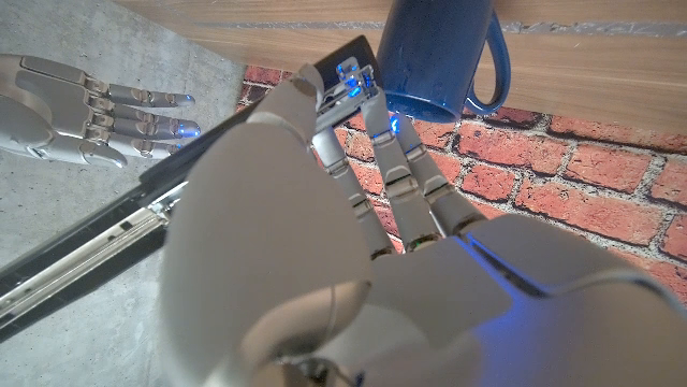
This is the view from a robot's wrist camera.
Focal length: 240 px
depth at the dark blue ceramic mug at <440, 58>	176 millimeters.
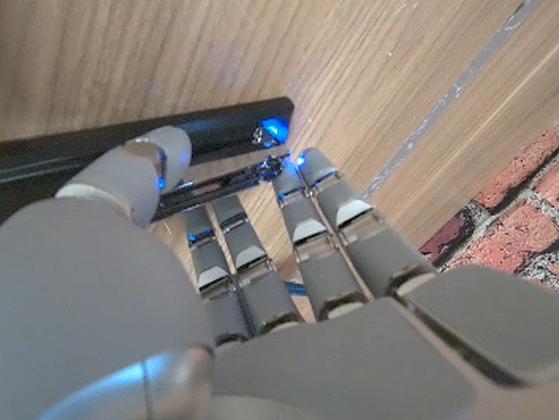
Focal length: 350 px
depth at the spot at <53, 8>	99 millimeters.
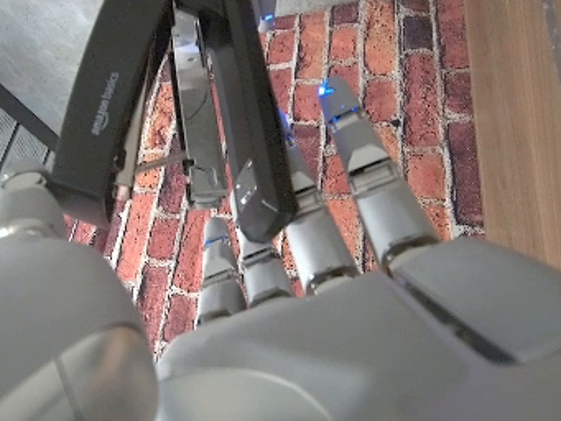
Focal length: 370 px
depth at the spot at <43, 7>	933 millimeters.
